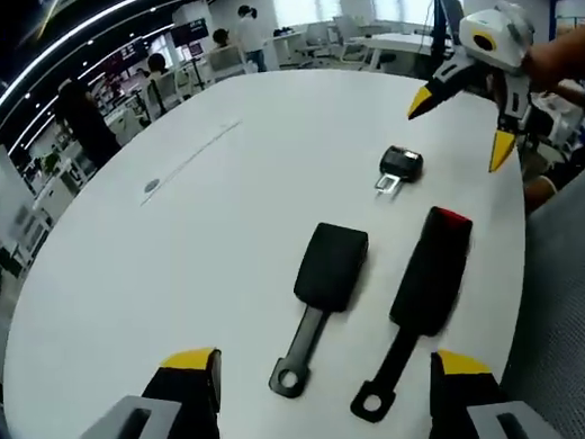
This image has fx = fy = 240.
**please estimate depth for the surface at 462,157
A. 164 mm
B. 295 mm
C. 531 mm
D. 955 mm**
B.

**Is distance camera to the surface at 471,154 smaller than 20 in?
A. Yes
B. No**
A.

